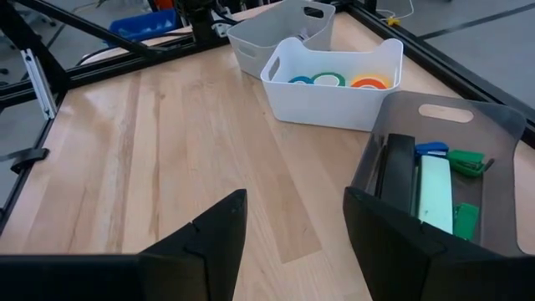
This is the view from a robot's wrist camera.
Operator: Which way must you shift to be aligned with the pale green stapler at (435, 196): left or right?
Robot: Right
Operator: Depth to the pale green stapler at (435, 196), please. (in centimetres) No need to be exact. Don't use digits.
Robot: Twenty-six centimetres
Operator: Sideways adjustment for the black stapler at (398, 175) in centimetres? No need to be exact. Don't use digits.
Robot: Thirteen centimetres to the right
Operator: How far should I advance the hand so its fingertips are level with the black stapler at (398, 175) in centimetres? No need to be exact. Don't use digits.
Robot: Sixteen centimetres
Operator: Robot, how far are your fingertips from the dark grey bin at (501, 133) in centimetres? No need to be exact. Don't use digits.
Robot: Thirty-one centimetres
